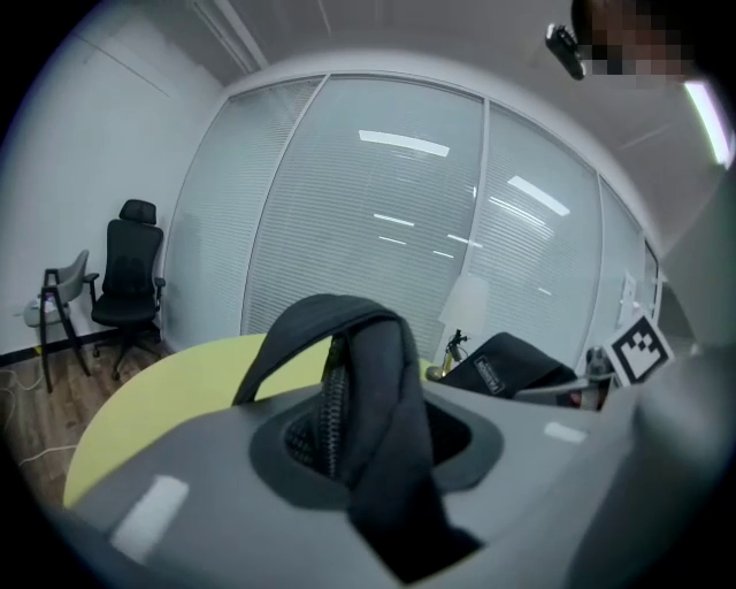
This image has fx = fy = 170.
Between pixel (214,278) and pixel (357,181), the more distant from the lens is pixel (214,278).
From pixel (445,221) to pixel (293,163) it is 0.89 m.
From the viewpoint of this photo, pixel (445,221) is 0.76 m away.
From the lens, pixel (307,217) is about 0.82 m away.
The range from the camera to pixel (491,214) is 0.74 m.
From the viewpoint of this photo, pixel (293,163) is 0.81 m away.
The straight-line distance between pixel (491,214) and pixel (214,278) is 1.67 m.
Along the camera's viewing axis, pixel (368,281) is 0.81 m out.
